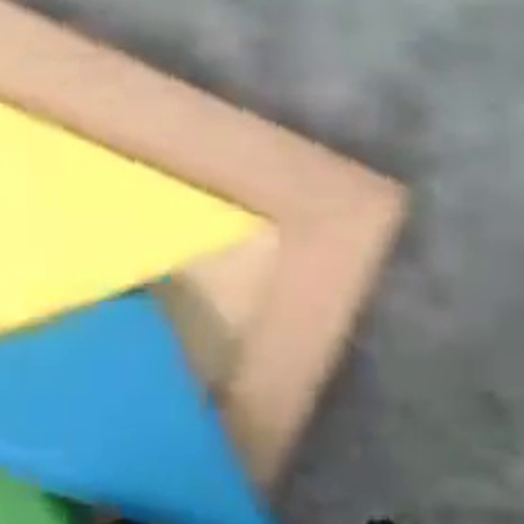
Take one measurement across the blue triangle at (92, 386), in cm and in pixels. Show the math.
Real size ≈ 2.4 cm
Opposite edges: (57, 495), (122, 297)
Size in pixels = √((122 - 57)² + (495 - 297)²) = 208 px
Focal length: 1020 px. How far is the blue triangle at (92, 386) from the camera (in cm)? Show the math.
Depth = focal length · real size / size in pixels = 1020 · 2.4 / 208 = 11.8 cm
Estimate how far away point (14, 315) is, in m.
0.114
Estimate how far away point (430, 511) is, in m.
0.130
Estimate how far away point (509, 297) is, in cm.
12.3
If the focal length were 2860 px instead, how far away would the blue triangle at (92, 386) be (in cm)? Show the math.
Depth = focal length · real size / size in pixels = 2860 · 2.4 / 208 = 33.0 cm
